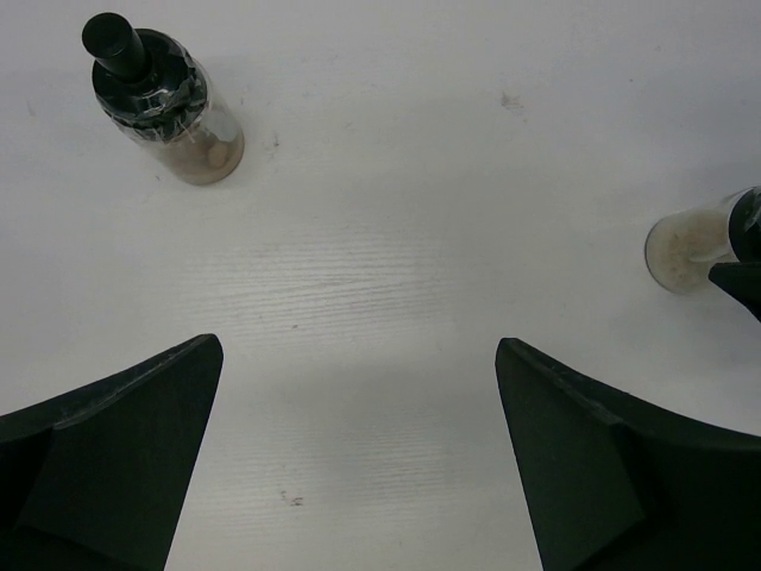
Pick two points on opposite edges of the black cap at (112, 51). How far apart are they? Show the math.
Real size ≈ 2.4 cm
Edges: (99, 63), (134, 32)
Apparent size = √((134 - 99)² + (63 - 32)²) = 47 px
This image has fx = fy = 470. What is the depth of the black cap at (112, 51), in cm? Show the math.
Depth = focal length × real size / apparent size = 470 × 2.4 / 47 = 24.0 cm
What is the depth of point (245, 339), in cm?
35.2
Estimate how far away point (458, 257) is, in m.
0.365
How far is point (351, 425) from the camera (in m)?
0.350
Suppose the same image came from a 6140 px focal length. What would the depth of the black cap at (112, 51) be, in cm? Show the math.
Depth = focal length × real size / apparent size = 6140 × 2.4 / 47 = 313.5 cm
